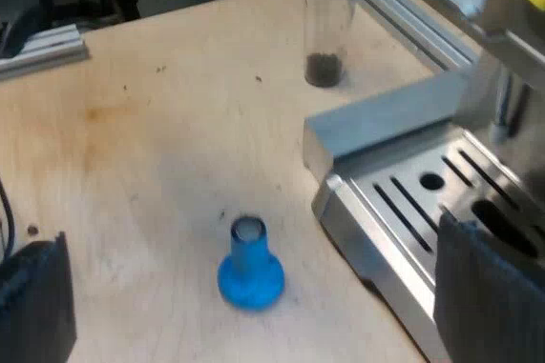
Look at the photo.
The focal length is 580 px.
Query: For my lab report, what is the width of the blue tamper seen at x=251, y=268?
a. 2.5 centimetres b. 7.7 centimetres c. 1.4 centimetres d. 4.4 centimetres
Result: d
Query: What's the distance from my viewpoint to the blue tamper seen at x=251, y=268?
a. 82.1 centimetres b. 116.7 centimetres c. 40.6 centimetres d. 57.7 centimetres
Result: c
